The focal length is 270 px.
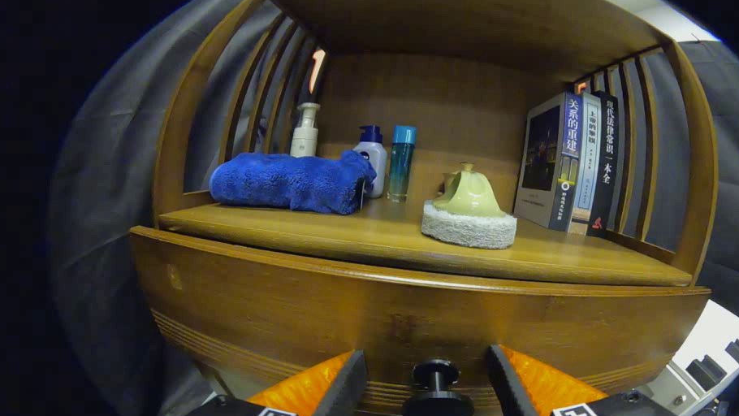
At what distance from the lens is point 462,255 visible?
6.16 inches

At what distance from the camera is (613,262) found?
15.6 cm

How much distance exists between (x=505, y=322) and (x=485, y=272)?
0.040 meters

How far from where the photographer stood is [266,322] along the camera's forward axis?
146mm

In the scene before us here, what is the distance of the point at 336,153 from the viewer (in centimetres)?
55.5

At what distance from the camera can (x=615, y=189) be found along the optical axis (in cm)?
28.1

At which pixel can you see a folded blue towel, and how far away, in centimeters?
(288, 181), 25.6 centimeters

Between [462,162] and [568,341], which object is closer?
[568,341]

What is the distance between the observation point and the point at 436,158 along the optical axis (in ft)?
1.699

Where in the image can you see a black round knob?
(435, 394)

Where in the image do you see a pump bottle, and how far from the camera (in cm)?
[304, 131], 45.6 cm

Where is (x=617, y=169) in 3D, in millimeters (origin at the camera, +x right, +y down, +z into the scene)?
(365, -91, 272)

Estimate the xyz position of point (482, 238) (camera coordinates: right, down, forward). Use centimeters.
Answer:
(8.0, 2.4, 17.5)

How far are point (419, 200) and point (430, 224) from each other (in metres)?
0.312

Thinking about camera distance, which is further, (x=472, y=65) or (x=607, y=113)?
(x=472, y=65)

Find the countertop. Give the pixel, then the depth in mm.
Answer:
[390, 242], 176 mm

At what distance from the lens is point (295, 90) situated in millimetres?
432

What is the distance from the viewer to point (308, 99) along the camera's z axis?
49.0 cm

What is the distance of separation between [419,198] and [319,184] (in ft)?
1.033

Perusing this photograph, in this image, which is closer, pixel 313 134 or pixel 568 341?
pixel 568 341

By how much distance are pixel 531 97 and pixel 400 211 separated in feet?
1.419
